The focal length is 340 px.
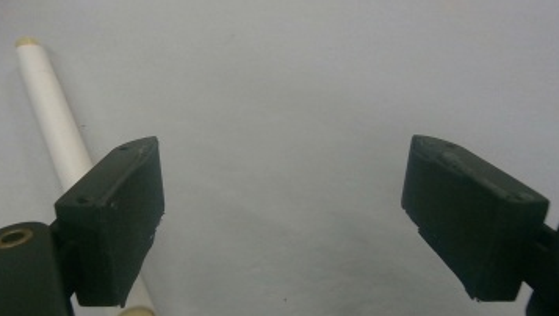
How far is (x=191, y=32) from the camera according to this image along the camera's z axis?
172 millimetres

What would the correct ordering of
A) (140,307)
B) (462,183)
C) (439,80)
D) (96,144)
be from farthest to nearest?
(439,80) > (96,144) > (140,307) > (462,183)

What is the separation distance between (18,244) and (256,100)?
0.11 meters

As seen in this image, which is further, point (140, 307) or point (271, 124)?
point (271, 124)

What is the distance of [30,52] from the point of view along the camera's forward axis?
0.15 metres

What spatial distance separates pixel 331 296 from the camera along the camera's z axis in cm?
11.1

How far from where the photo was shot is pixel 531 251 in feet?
0.23

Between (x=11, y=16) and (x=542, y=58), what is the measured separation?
27.2cm

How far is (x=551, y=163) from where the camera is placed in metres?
0.14

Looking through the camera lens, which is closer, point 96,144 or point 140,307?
point 140,307

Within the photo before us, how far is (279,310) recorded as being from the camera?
10.8cm

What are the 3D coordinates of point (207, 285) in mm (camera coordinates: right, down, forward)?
(-24, 42, 111)

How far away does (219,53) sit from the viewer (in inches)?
6.49

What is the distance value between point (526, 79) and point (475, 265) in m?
0.13

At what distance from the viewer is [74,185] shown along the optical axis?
0.07 metres

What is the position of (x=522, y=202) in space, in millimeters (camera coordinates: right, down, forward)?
(45, 8, 66)

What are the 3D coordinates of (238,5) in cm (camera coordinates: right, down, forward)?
(-2.2, -8.3, 18.4)

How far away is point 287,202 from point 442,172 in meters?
0.06

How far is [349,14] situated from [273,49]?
4.8 centimetres

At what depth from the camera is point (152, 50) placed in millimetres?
164

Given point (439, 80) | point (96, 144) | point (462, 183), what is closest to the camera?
point (462, 183)

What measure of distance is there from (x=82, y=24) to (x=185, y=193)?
11.8 cm

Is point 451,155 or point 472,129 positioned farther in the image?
point 472,129
